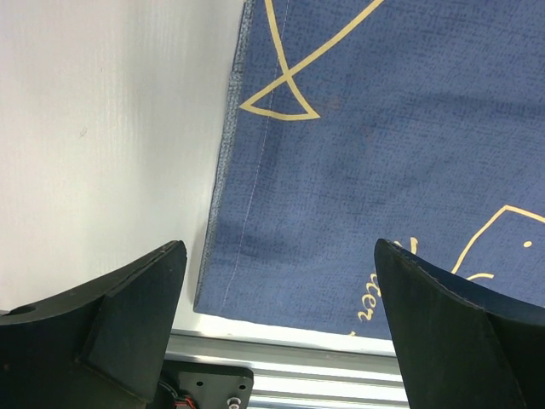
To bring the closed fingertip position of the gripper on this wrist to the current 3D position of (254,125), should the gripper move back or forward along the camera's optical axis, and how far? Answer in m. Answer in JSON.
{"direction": "forward", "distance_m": 0.062}

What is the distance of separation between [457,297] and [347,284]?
0.646 feet

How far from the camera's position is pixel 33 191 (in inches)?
8.91

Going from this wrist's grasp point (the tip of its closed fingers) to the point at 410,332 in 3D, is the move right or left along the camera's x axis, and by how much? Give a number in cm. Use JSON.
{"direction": "right", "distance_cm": 4.3}

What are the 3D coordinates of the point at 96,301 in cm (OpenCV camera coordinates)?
(-4.4, 2.4, 8.1)

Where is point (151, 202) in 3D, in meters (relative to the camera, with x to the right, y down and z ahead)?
(-0.089, -0.002, 0.236)

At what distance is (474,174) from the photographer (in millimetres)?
240

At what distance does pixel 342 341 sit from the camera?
312mm

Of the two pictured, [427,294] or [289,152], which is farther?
[289,152]

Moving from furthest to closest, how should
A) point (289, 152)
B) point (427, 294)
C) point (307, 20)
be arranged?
point (289, 152) → point (307, 20) → point (427, 294)

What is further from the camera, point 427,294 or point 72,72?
point 72,72

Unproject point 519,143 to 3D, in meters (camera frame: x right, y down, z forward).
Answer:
(0.170, -0.043, 0.230)

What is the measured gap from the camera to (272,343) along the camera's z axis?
311mm

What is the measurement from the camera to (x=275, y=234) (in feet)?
0.799

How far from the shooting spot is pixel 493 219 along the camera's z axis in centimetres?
25.9

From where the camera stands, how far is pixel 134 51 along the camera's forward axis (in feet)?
0.634

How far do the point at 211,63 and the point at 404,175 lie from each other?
15.0 centimetres

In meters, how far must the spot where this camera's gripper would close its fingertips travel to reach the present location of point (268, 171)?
0.086

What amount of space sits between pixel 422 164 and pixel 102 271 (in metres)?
0.254

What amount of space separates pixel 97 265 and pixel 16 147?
0.324 feet

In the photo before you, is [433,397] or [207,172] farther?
[207,172]

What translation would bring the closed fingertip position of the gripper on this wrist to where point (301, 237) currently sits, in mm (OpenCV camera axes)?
(18, 5, 98)

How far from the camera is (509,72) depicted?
209mm

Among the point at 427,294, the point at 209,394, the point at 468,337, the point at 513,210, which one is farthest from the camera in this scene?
the point at 209,394

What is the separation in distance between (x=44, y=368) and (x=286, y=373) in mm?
300

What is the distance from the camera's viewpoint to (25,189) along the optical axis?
22.6 centimetres
